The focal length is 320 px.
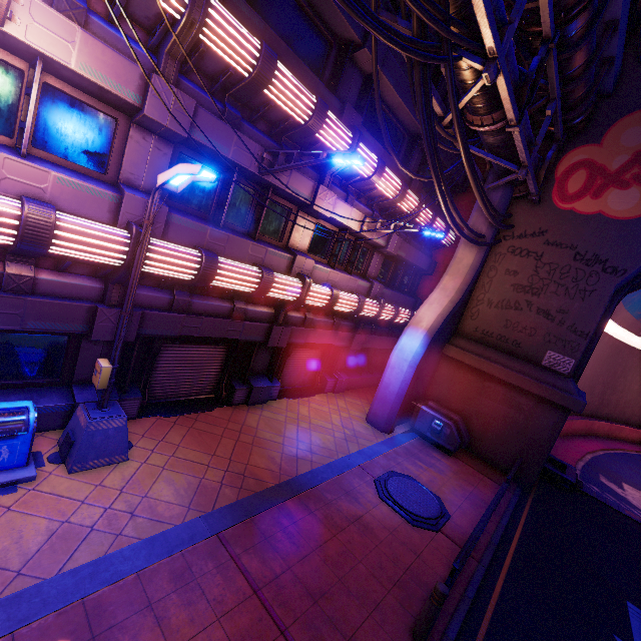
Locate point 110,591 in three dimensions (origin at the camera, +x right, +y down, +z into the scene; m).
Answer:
(-3.02, 3.90, 4.61)

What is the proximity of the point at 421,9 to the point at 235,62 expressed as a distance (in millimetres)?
3745

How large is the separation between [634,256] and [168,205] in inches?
603

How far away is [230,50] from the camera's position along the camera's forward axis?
652cm

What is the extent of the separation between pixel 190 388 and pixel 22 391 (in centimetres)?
397

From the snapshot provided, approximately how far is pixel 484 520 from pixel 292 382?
326 inches

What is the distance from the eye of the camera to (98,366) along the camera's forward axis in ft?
20.9

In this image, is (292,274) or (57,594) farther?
(292,274)

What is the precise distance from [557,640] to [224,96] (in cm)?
1387

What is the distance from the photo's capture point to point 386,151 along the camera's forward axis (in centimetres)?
1173

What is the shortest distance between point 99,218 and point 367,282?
32.5 ft

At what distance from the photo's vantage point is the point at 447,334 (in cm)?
1426

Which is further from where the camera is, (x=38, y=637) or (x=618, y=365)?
(x=618, y=365)

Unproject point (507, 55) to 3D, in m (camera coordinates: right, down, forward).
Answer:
(4.45, -6.31, 7.63)

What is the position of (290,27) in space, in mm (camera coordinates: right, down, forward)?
(-774, -7670, 8391)

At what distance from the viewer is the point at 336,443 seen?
35.2ft

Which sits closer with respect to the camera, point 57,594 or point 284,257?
point 57,594

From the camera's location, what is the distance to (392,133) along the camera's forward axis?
41.6 ft

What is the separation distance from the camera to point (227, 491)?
714 cm

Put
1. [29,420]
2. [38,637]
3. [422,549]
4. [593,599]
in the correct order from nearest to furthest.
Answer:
[38,637], [29,420], [422,549], [593,599]

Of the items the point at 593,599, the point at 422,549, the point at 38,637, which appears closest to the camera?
the point at 38,637

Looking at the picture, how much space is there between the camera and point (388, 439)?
12297 mm

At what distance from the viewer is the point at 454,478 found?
36.6ft
